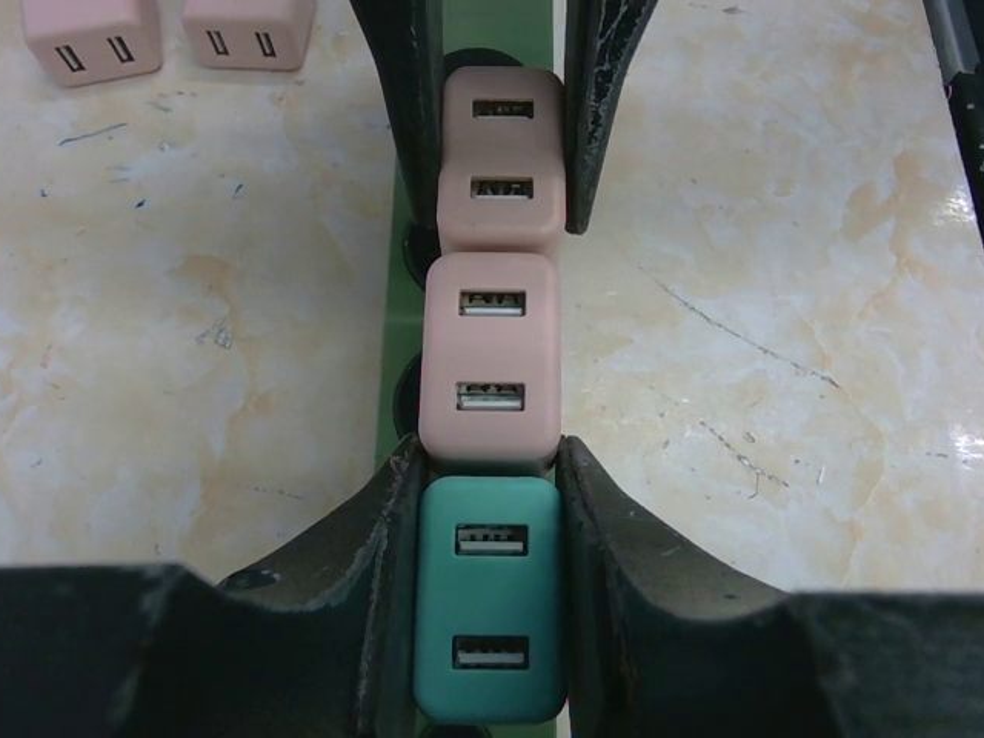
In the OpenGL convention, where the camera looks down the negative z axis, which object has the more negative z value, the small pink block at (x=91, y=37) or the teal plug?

the small pink block

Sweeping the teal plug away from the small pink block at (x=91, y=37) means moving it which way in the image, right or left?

right

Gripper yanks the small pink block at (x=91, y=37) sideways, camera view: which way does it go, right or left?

right

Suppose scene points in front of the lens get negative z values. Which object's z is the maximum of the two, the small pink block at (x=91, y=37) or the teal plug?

the teal plug

